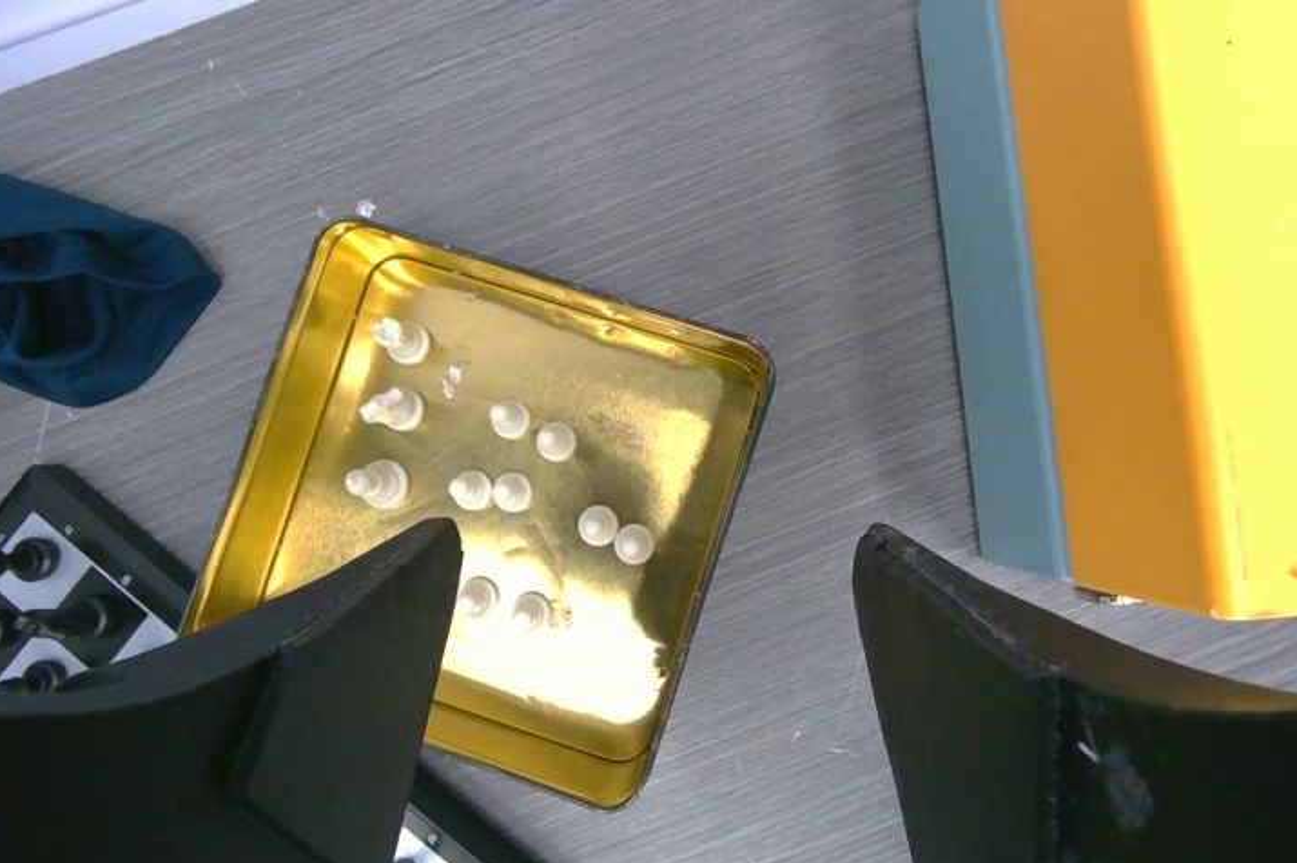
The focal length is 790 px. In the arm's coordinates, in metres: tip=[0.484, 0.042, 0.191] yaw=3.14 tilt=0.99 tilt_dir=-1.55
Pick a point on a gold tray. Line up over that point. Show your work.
Gold tray: pixel (554, 693)
Going straight down, the gripper lands at: (672, 539)
Gap right in the picture ≈ -0.048 m
Gap up in the picture ≈ -0.061 m
Picture right, in the arm's axes = (cos(yaw), sin(yaw)) = (cos(3.14), sin(3.14)) = (-1.000, 0.002)
Picture up, in the arm's axes = (-sin(yaw), cos(yaw)) = (-0.002, -1.000)
Move = gap right * picture right + gap up * picture up = -0.048 * (-1.000, 0.002) + (-0.061) * (-0.002, -1.000) = (0.048, 0.061) m
New position = tip + move = (0.484, 0.042) + (0.048, 0.061) = (0.532, 0.103) m
Length of the move = sqrt(0.048^2 + 0.061^2) = 0.078 m
Lined up before the move (within 0.02 m)? 0.078 >= 0.02, so no
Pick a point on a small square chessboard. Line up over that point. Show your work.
Small square chessboard: pixel (57, 597)
Going straight down, the gripper lands at: (672, 539)
Gap right in the picture ≈ -0.245 m
Gap up in the picture ≈ -0.022 m
Picture right, in the arm's axes = (cos(yaw), sin(yaw)) = (cos(3.14), sin(3.14)) = (-1.000, 0.002)
Picture up, in the arm's axes = (-sin(yaw), cos(yaw)) = (-0.002, -1.000)
Move = gap right * picture right + gap up * picture up = -0.245 * (-1.000, 0.002) + (-0.022) * (-0.002, -1.000) = (0.245, 0.022) m
New position = tip + move = (0.484, 0.042) + (0.245, 0.022) = (0.729, 0.064) m
Length of the move = sqrt(0.245^2 + 0.022^2) = 0.246 m
Lined up before the move (within 0.02 m)? 0.246 >= 0.02, so no
